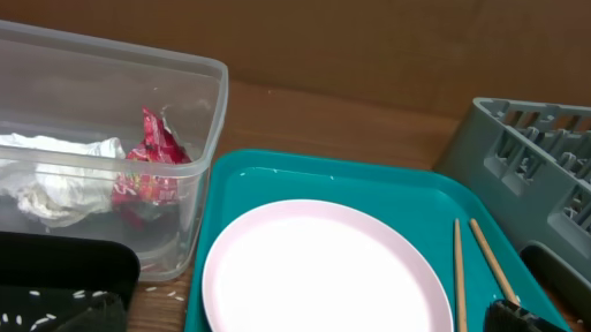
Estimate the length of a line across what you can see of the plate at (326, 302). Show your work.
Actual size ≈ 18.4 cm
Edges: (203, 293), (445, 293)
Size in pixels = 445 - 203 = 242 px
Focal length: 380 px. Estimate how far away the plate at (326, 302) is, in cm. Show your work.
Depth = focal length × actual size / size in pixels = 380 × 18.4 / 242 = 28.9 cm
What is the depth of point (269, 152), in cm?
41.3
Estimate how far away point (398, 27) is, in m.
0.566
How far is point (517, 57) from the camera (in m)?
0.607
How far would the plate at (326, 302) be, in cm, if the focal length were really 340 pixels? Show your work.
Depth = focal length × actual size / size in pixels = 340 × 18.4 / 242 = 25.9 cm
